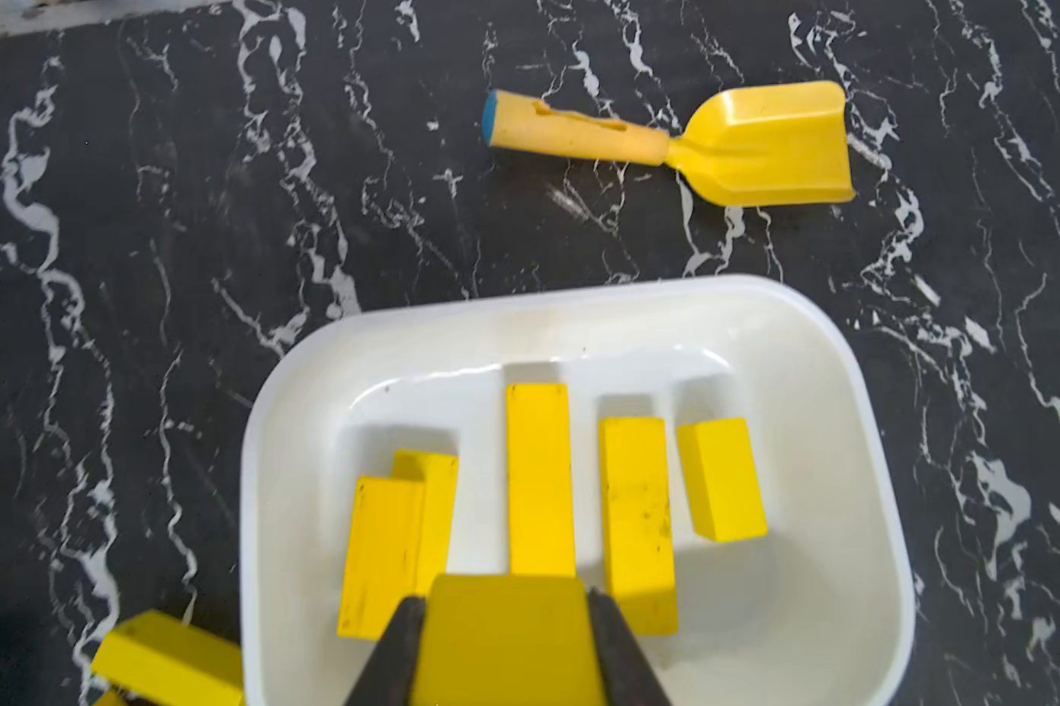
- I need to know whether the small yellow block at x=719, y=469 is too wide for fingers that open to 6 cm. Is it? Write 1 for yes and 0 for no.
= 0
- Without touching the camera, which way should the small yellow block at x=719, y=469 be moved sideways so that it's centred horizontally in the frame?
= left
